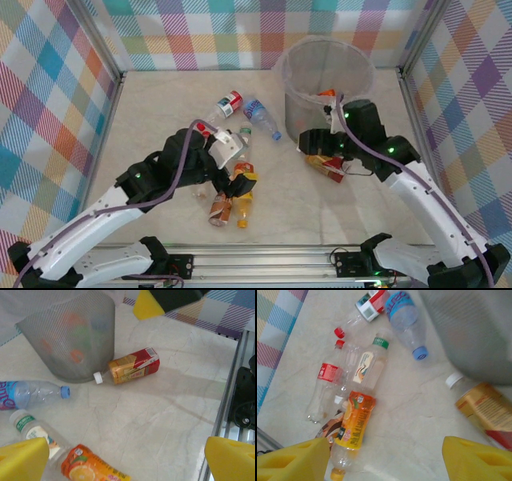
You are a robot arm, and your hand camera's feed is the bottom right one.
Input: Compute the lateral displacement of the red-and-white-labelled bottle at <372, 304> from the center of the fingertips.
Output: That's 0.030 meters left.
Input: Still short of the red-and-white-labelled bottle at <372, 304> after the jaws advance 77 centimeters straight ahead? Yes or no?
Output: no
